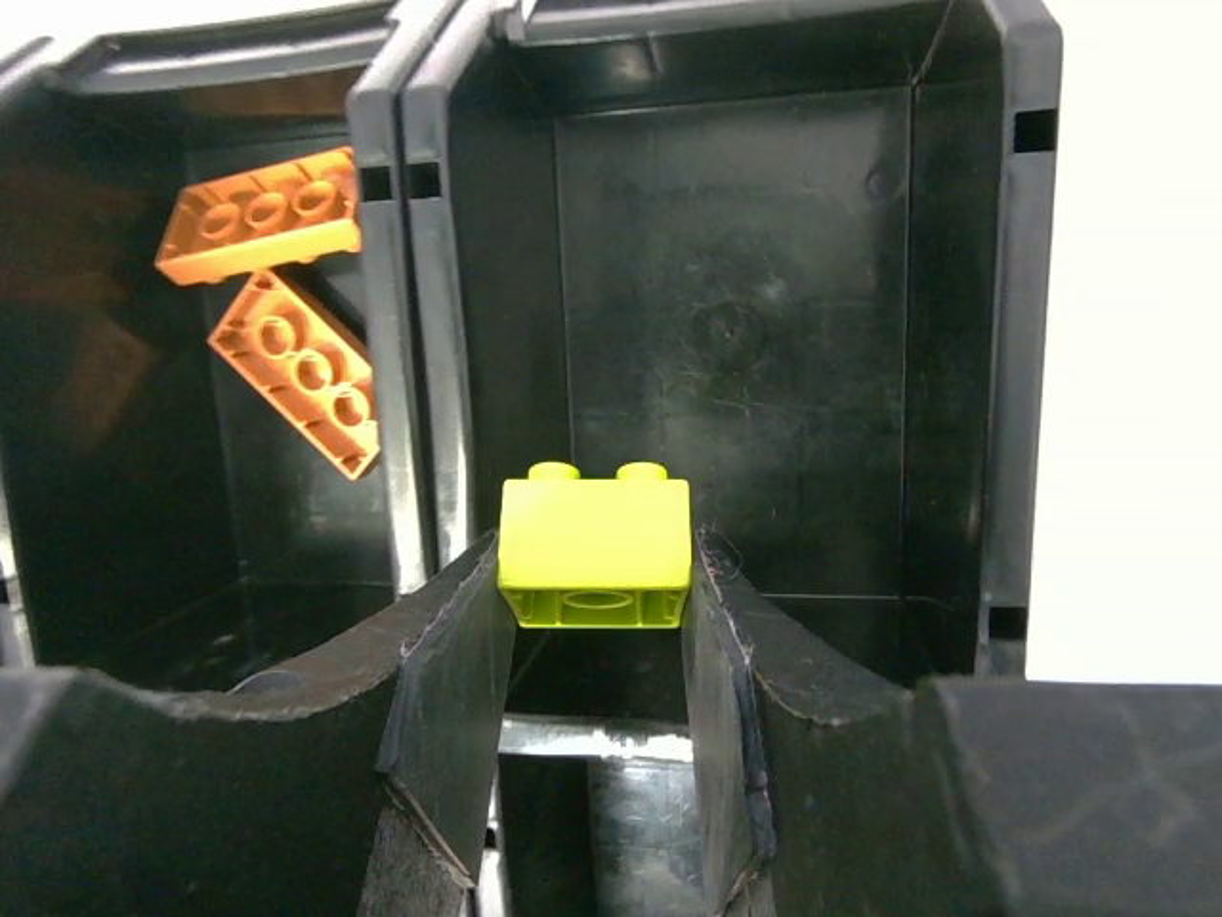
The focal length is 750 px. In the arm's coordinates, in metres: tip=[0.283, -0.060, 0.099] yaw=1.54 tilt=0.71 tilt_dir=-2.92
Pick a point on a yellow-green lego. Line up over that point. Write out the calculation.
Yellow-green lego: pixel (596, 553)
Spot straight below the gripper: (599, 547)
Error right in the image ≈ 0.004 m
Error up in the image ≈ 0.004 m
Image right, in the arm's axes = (cos(yaw), sin(yaw)) = (cos(1.54), sin(1.54)) = (0.031, 1.000)
Image up, in the arm's axes = (-sin(yaw), cos(yaw)) = (-1.000, 0.031)
Move = error right × image right + error up × image up = 0.004 × (0.031, 1.000) + 0.004 × (-1.000, 0.031) = (-0.004, 0.004) m
New position = tip + move = (0.283, -0.060) + (-0.004, 0.004) = (0.279, -0.056) m
Distance to move = √((-0.004)² + 0.004²) = 0.006 m
Lined up before moving (within 0.02 m)? 0.006 < 0.02, so yes
